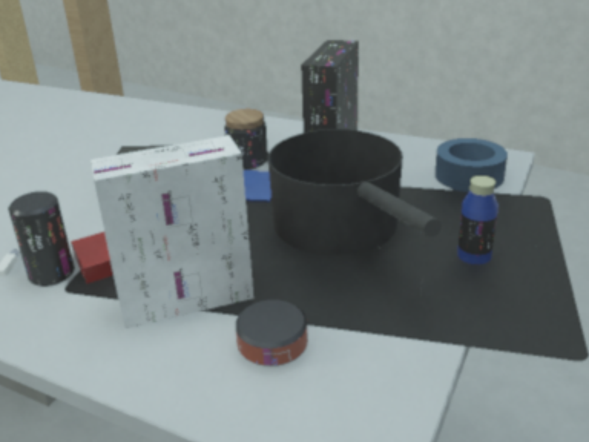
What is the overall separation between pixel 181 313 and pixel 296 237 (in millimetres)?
211

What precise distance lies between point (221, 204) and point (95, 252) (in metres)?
0.252

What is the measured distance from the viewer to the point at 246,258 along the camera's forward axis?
799 millimetres

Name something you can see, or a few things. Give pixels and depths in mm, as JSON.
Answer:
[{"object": "bottle", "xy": [477, 221], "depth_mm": 851}, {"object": "can", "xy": [272, 333], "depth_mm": 720}]

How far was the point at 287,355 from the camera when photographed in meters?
0.717

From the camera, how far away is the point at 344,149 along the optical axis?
1036 millimetres

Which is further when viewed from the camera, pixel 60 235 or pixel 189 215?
pixel 60 235

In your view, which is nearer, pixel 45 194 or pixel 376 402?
pixel 376 402

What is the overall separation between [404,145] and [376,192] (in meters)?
0.446

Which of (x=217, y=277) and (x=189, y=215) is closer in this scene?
(x=189, y=215)

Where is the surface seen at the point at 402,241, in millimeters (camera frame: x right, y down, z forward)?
(159, 30, 940)

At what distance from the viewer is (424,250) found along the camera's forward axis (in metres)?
0.917

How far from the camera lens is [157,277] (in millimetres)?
767

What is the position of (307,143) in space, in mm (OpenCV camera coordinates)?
(21, -127, 1024)

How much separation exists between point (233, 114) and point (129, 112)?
16.31 inches

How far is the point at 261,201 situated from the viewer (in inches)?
41.69

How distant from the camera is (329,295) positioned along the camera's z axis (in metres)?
0.835

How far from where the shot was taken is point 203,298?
806 mm
